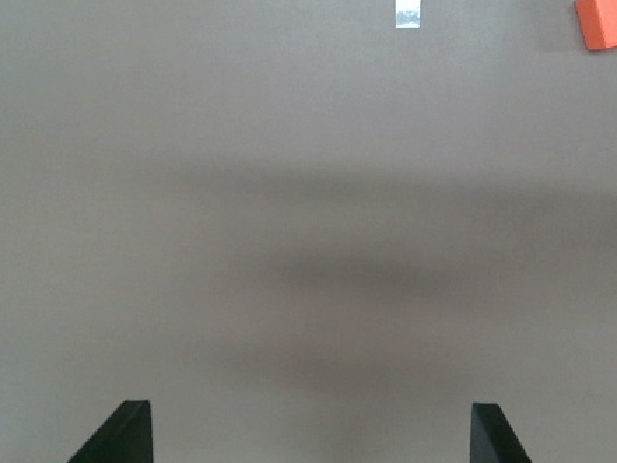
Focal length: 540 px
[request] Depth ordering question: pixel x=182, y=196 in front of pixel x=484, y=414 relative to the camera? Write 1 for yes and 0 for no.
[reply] 0
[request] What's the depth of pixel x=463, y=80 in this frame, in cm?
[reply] About 52.9 cm
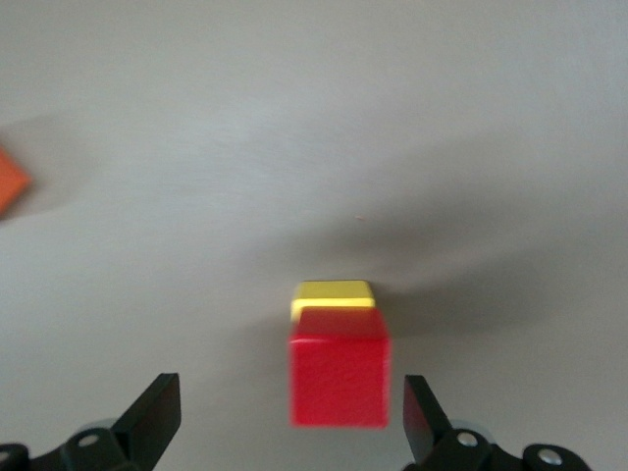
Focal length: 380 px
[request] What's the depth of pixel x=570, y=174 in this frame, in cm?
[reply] About 26.9 cm
